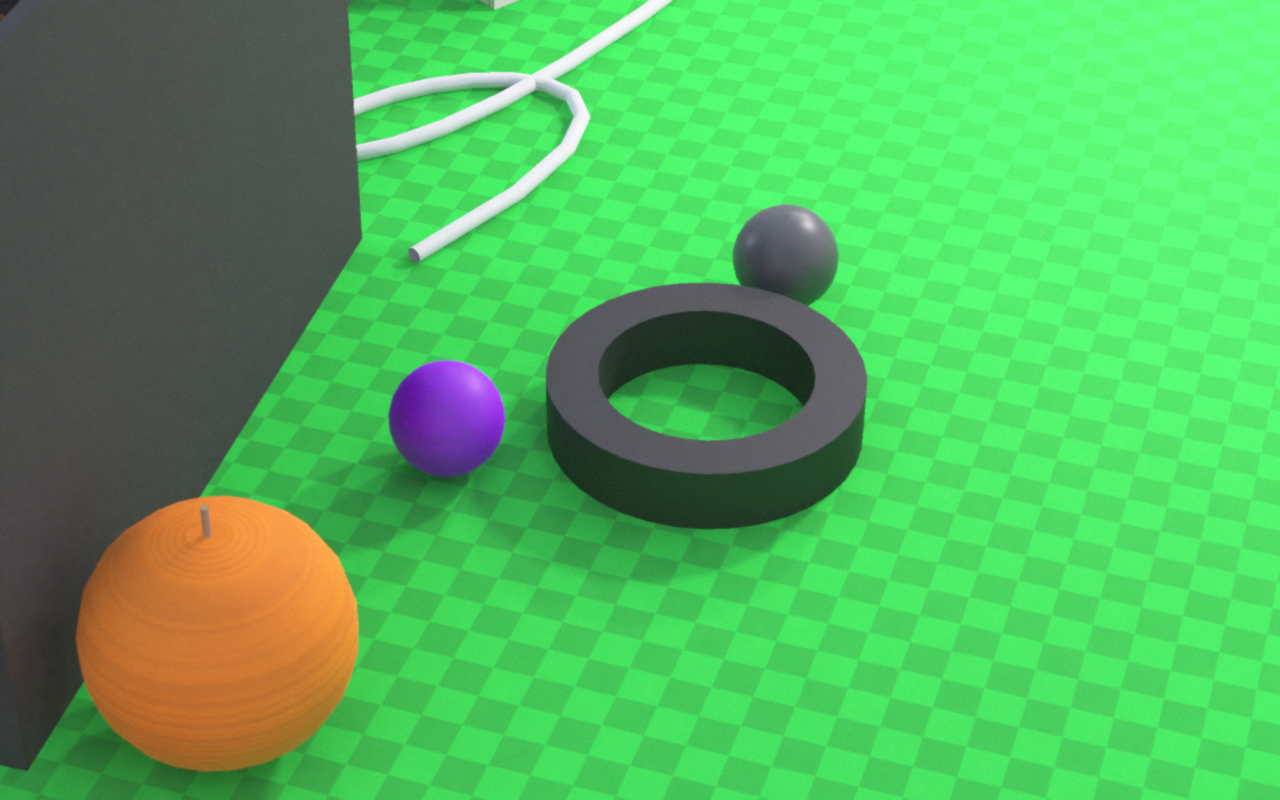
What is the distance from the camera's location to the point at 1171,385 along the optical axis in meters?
0.93

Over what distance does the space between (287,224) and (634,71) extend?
243 millimetres

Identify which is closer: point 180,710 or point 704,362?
point 180,710

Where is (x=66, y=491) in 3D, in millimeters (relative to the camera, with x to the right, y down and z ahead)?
(-171, 27, 757)

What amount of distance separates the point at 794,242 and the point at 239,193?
0.21 m

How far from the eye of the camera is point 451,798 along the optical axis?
0.76 metres

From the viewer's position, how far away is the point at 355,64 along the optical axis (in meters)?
1.10

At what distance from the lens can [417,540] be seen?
33.48 inches

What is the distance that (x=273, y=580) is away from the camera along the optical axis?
0.73 meters

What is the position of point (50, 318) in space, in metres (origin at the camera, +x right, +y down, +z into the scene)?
(-0.168, -0.023, 0.726)

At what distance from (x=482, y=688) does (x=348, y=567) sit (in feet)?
0.24

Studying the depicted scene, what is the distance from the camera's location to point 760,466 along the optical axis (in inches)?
33.30

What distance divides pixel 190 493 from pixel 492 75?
298 millimetres

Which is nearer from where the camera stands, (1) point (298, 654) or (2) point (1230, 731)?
(1) point (298, 654)

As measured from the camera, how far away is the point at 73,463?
75.9 cm

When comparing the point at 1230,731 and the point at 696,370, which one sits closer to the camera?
the point at 1230,731

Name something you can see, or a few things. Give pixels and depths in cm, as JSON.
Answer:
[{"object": "ball", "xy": [786, 253], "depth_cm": 93.3}]

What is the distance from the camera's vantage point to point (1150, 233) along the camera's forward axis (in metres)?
1.01
